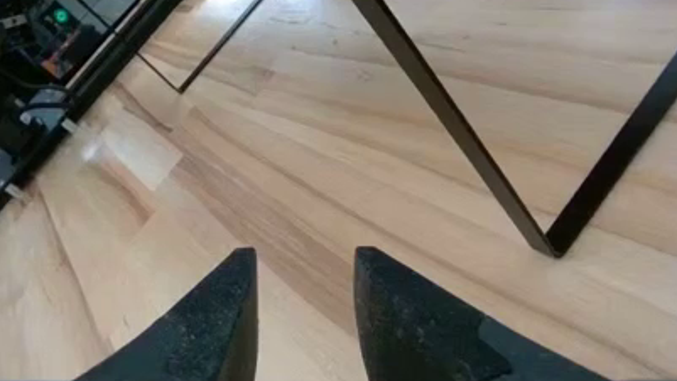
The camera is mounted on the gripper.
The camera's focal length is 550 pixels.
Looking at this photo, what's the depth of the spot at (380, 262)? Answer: 0.100 meters
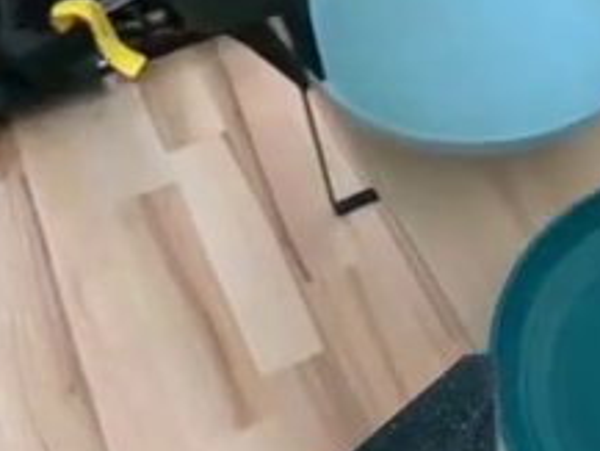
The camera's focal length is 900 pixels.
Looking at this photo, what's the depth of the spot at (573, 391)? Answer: 0.325 meters
